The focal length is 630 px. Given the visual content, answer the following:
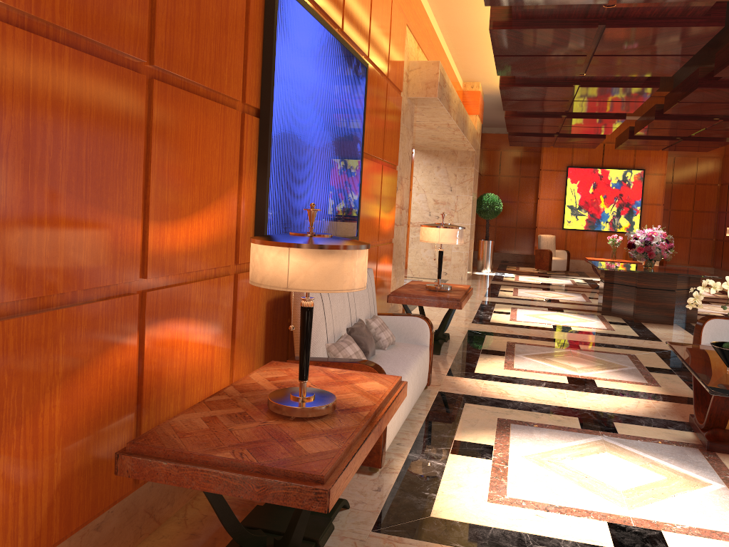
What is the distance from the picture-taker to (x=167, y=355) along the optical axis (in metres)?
2.60

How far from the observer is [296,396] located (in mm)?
2441

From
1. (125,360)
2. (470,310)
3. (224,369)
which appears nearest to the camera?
(125,360)

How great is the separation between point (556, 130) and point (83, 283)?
12732 mm

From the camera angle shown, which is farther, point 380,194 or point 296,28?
point 380,194

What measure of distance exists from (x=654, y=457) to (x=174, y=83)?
3424 millimetres

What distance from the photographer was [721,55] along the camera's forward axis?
295 inches

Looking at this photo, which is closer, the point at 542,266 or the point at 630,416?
the point at 630,416

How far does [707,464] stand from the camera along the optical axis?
3.81m

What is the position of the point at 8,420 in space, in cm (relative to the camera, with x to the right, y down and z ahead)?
(-100, 41, 180)

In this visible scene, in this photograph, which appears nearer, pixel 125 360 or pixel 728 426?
pixel 125 360

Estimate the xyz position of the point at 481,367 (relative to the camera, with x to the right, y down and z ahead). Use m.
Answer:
(1.08, 0.87, 5.87)

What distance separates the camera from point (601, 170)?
17.0m

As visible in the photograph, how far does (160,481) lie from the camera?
79.3 inches

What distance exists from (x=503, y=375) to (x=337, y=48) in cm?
313

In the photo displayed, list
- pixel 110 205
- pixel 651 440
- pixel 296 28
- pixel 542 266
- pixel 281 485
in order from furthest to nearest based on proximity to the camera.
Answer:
pixel 542 266
pixel 651 440
pixel 296 28
pixel 110 205
pixel 281 485

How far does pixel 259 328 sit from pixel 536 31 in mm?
4550

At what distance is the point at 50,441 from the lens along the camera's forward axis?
1.98 m

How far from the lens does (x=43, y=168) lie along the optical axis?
1.83 m

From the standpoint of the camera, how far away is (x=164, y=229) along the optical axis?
98.0 inches

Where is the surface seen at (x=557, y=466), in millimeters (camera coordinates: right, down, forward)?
(1103, 1097, 3656)

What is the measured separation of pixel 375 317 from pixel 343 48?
1.95 m

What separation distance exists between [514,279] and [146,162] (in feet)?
41.1
